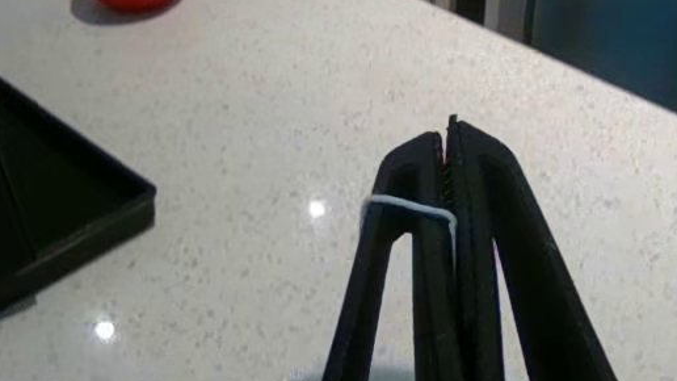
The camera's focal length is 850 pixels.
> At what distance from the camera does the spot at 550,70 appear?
0.508 m.
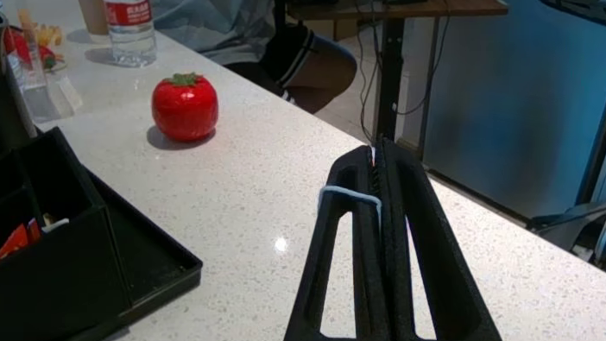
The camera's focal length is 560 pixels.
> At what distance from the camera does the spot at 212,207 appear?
0.544 m.
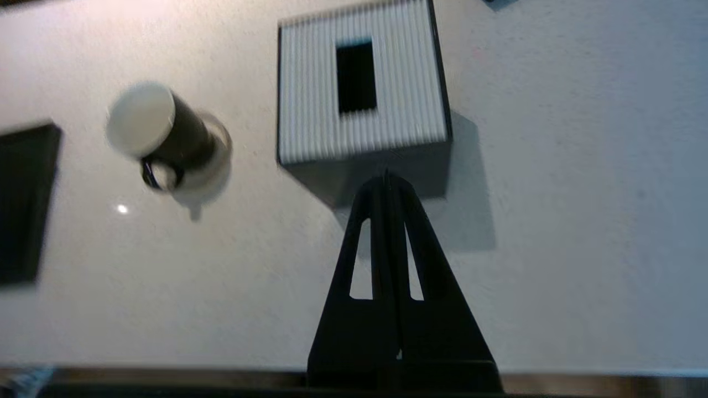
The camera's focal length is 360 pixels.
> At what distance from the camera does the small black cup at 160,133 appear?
0.375 m.
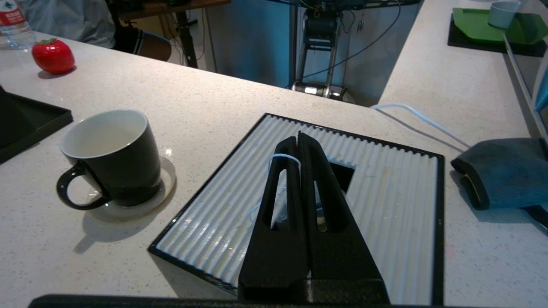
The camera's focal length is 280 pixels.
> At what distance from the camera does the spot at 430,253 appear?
0.127 m.
